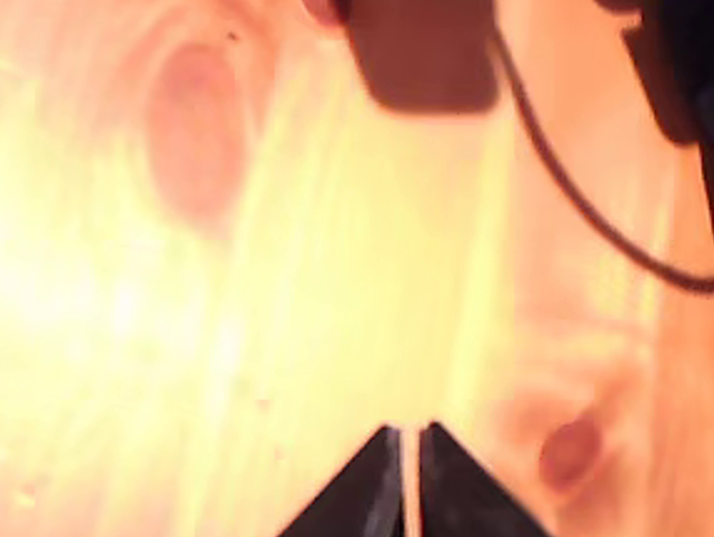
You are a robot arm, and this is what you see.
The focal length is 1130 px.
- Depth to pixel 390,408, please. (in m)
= 0.21
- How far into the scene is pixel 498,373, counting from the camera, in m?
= 0.22
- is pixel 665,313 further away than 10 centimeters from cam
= yes
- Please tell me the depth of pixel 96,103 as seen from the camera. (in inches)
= 8
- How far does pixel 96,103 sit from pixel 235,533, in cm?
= 8
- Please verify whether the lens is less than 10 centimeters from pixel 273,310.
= no
